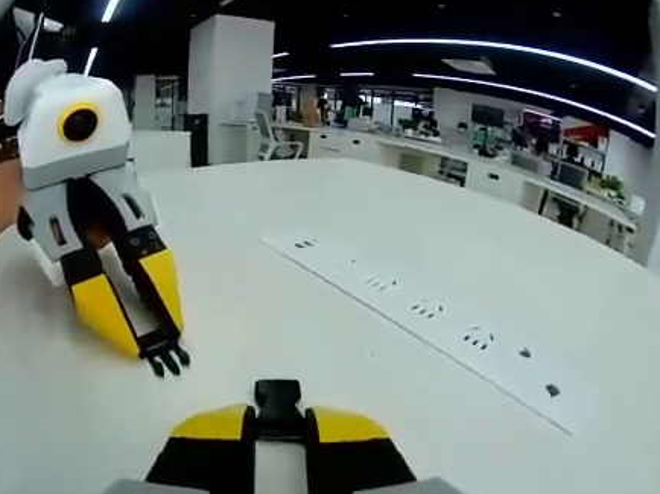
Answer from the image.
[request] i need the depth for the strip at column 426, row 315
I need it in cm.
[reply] about 20.4 centimeters
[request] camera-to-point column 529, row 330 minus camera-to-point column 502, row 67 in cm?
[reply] about -398.6 centimeters
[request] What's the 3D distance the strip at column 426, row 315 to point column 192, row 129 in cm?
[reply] about 469.4 centimeters
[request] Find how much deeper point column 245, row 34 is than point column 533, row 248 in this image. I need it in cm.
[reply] about 350.3 centimeters
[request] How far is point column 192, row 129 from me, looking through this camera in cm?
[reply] about 407.8 centimeters
